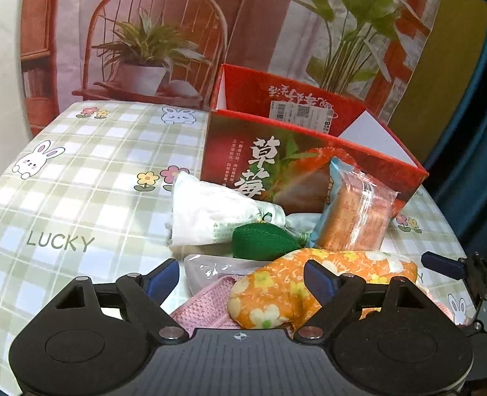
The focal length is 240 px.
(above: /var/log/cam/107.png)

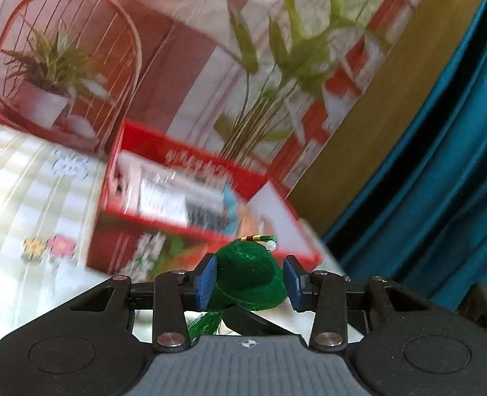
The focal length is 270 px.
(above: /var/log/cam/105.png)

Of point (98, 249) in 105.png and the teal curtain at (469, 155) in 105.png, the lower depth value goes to point (98, 249) in 105.png.
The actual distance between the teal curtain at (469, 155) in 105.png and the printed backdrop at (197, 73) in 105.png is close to 67.9 cm.
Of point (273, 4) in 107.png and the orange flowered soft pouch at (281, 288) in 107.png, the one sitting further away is point (273, 4) in 107.png.
